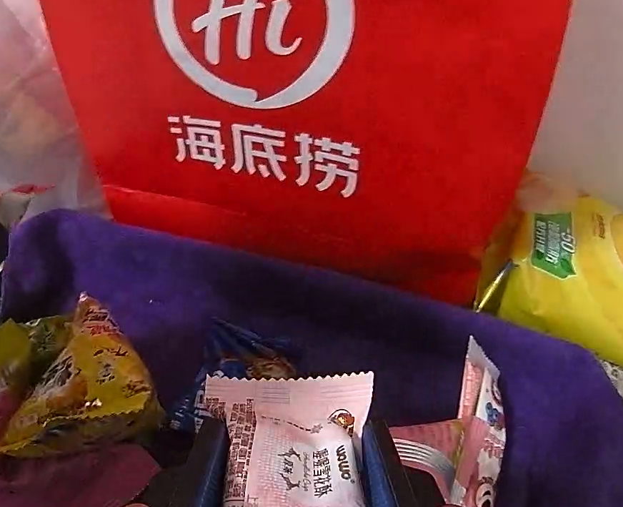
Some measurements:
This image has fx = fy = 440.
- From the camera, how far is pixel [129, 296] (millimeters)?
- Measured from the camera, pixel [129, 296] is 239 mm away.
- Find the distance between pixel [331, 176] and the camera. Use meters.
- Pixel [331, 176] lies at roughly 0.186 m from the camera.
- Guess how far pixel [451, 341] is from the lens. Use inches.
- From the lens, pixel [451, 341] is about 7.6 in away.
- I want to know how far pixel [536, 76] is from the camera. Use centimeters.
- The depth of pixel [536, 76] is 12.5 cm.
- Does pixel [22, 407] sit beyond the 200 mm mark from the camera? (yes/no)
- No.
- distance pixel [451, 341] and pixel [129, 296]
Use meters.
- The vector from pixel [451, 341] to pixel [129, 296] has a length of 0.177 m.
